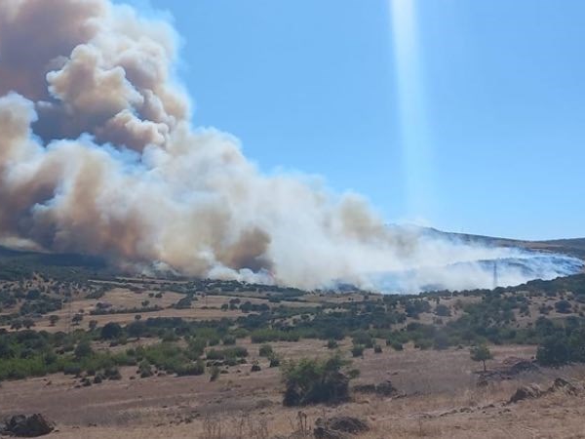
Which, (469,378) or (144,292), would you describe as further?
(144,292)

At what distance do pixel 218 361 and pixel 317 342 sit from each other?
27.2 feet

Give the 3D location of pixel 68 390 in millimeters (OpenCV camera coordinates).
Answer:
(-8948, 6846, 28629)

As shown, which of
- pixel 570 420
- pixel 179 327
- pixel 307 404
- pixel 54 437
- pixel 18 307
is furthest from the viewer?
pixel 18 307

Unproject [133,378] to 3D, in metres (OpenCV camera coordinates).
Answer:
(-6.92, 6.88, 31.17)

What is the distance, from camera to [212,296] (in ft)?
249

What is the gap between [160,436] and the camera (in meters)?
17.2

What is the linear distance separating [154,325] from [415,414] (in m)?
36.7

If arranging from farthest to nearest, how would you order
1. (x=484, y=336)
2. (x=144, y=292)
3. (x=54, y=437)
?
(x=144, y=292) > (x=484, y=336) > (x=54, y=437)

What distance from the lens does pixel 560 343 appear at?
28.6m

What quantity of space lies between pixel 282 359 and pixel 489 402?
53.4 feet

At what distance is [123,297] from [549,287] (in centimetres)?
4013

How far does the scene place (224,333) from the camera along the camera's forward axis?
46798 mm

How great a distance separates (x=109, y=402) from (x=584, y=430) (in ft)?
56.1

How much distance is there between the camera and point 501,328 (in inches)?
1717

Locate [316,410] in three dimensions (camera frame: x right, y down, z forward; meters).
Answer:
(0.69, 5.55, 21.14)

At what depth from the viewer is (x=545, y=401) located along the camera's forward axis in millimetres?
17191

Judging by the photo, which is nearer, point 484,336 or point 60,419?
point 60,419

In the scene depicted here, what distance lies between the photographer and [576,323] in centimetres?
4203

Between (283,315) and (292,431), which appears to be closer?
(292,431)

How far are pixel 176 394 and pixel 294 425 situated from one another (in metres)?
10.1

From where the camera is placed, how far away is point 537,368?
85.2ft

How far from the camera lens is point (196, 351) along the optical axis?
37.6 meters
